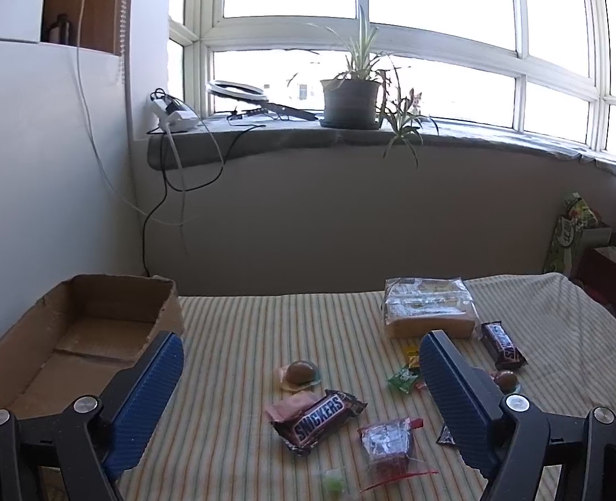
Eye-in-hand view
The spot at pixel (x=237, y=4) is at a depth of 1.16 meters.
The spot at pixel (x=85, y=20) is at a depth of 0.50 meters.
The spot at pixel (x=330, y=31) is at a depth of 1.23 meters.
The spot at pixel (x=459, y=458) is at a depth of 0.22 meters.
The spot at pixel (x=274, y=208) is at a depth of 0.74 meters.
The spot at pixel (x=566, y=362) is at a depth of 0.30 meters.
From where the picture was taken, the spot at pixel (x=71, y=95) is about 0.41 meters away.
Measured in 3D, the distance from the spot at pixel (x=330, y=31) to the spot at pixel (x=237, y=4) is 0.43 meters.
